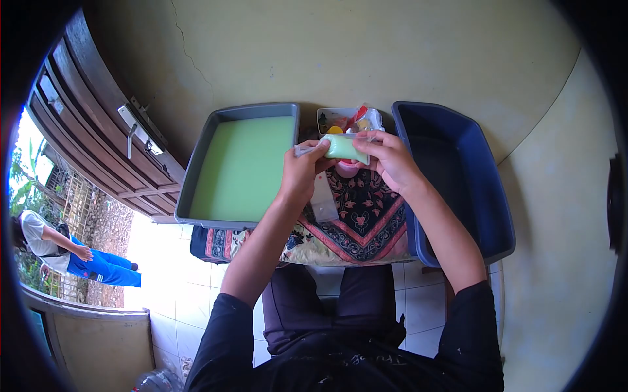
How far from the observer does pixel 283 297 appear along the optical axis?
56.3 centimetres

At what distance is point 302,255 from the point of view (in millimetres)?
497

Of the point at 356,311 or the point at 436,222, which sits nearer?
the point at 436,222

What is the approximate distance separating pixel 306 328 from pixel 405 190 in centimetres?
45.5

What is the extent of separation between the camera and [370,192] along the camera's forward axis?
566 mm

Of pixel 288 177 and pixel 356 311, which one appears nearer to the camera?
pixel 288 177

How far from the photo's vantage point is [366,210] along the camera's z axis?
1.795 ft

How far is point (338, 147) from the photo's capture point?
0.336 metres

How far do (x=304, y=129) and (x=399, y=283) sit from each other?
1004 millimetres

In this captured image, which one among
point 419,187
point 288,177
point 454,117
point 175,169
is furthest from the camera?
point 175,169

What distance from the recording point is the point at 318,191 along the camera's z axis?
0.545m

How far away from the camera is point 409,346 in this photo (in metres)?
0.925

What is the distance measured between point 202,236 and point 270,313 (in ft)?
1.031

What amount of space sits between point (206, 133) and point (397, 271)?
1207 mm

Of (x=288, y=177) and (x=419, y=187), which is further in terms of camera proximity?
(x=288, y=177)

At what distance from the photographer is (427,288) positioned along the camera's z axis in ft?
3.612

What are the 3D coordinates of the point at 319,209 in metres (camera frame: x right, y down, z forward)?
(0.005, 0.015, 0.523)

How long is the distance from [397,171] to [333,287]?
0.888 meters

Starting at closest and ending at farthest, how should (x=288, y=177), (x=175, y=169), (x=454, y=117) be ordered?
(x=288, y=177) < (x=454, y=117) < (x=175, y=169)

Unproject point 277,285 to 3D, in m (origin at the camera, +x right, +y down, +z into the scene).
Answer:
(-0.126, 0.262, 0.592)

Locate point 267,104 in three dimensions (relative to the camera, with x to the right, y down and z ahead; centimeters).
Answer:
(-14.9, -30.2, 54.5)

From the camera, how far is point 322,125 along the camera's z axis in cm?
61.1

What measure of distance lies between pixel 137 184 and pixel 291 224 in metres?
0.955
